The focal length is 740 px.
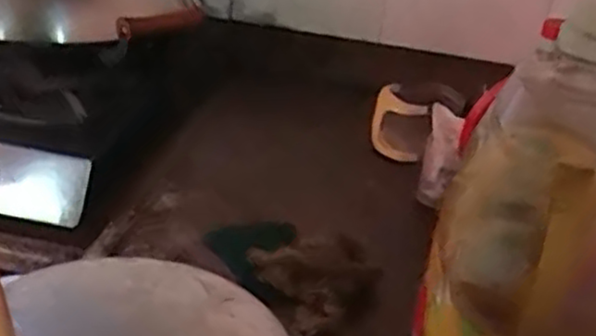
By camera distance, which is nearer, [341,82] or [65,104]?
[65,104]

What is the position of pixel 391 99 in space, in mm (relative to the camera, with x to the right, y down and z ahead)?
(124, -91, 986)

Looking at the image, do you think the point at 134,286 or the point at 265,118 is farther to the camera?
the point at 265,118

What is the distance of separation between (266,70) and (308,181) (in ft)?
0.695

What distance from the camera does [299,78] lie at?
123.7cm

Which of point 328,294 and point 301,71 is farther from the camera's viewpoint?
point 301,71

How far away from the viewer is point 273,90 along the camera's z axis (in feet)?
4.128

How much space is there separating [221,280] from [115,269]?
0.097m

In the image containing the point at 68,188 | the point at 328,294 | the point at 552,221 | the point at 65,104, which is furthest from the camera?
the point at 65,104

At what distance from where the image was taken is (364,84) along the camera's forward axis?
3.855 feet

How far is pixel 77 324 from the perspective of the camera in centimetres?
59.9

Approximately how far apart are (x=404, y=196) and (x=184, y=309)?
0.511 m

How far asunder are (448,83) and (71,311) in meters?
0.668

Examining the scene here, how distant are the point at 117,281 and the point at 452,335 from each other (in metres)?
0.300

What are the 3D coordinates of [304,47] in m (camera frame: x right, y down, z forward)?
(0.011, -0.200, 1.236)

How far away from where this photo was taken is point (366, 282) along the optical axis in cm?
75.1

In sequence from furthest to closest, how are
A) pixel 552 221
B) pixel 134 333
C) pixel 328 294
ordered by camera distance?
pixel 328 294 → pixel 134 333 → pixel 552 221

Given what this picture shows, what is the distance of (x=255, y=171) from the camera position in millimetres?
1246

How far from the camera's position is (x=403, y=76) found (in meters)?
1.136

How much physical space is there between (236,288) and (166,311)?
72 millimetres

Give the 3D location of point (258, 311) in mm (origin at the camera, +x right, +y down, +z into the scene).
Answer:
(-34, 126, 647)

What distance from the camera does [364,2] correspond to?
1347 millimetres

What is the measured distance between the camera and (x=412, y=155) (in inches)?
38.48
